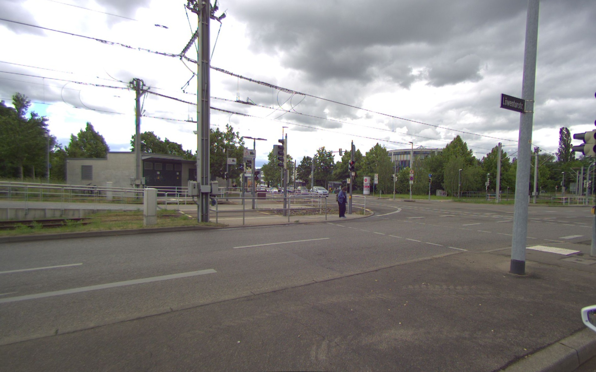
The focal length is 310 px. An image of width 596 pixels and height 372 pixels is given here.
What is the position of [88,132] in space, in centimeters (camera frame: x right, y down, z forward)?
(-2818, -709, 4074)

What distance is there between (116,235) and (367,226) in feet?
26.2

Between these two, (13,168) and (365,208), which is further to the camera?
(13,168)

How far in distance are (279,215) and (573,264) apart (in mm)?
10152

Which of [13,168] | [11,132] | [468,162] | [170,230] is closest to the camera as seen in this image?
[170,230]

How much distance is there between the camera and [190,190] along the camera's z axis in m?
10.9

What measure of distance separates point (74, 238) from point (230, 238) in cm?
384

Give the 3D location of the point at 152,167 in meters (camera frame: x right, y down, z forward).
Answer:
(-13.54, -1.82, 28.09)

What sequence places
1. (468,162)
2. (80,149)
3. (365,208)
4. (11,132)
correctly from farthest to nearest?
(468,162) → (80,149) → (11,132) → (365,208)

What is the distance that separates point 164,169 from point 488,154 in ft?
218

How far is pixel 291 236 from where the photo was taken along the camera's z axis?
28.4 feet

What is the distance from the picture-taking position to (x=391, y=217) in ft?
48.7

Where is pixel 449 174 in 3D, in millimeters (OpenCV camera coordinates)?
(26827, -2433, 54918)

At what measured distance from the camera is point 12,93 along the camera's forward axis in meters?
24.6

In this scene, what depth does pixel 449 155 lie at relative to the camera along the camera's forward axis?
6352 cm

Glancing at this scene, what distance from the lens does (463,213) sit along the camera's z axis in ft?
60.4

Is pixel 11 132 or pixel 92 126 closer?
pixel 11 132

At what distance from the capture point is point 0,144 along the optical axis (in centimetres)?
2527

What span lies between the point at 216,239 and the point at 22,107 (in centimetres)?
2782

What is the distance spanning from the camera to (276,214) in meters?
14.8

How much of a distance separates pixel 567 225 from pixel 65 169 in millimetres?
37207

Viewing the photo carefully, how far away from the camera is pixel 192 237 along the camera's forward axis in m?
8.36

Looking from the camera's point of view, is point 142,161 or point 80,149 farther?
point 80,149
